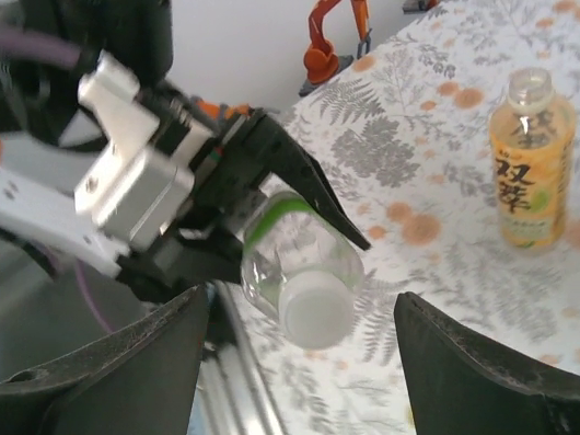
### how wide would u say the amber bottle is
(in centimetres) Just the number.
6.1

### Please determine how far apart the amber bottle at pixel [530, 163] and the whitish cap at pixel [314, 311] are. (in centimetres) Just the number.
25.2

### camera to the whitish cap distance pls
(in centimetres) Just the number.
17.9

